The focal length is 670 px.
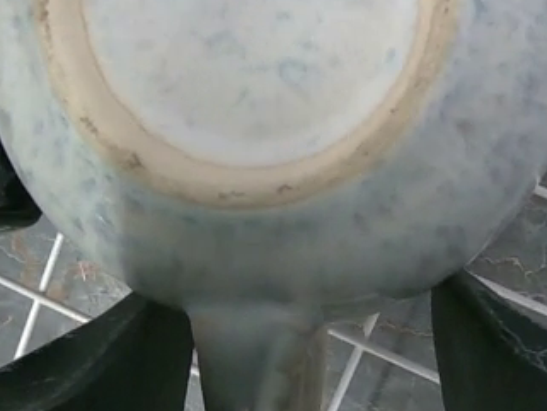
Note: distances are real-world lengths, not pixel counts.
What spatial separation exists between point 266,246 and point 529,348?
0.04 m

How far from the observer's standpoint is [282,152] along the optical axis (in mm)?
82

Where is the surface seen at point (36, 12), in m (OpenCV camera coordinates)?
(-0.030, -0.024, 0.086)

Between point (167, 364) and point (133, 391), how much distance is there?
0.068 ft

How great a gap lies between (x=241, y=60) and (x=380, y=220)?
0.03 meters

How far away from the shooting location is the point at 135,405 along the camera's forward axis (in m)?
0.10

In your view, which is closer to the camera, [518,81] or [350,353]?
[518,81]

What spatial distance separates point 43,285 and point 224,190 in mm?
167

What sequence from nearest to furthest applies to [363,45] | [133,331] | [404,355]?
[363,45] < [133,331] < [404,355]

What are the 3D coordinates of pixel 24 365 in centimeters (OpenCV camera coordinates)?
(-3.3, 2.2, 9.2)

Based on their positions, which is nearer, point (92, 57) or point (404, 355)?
point (92, 57)

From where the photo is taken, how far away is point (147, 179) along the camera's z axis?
85mm

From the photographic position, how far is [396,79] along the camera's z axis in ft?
0.26

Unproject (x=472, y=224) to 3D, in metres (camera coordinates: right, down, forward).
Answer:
(0.027, 0.003, 0.088)

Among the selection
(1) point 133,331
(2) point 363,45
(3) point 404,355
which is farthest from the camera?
(3) point 404,355

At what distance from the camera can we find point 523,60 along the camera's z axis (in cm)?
8.2

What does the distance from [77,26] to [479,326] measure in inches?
2.94

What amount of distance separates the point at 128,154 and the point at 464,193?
43 mm

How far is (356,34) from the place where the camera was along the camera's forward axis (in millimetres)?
79

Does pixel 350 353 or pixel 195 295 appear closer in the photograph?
pixel 195 295

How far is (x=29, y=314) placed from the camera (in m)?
0.23

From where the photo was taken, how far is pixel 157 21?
82mm

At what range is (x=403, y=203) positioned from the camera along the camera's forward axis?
8.4 cm
